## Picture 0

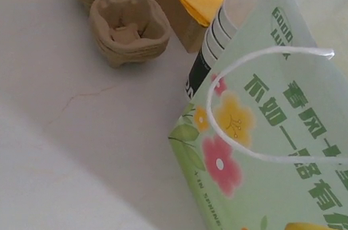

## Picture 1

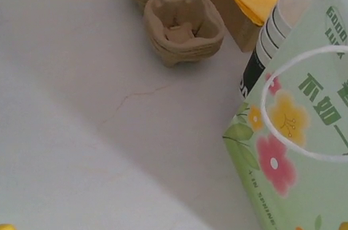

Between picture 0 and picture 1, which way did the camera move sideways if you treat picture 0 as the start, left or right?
left
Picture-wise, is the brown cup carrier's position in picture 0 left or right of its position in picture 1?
left
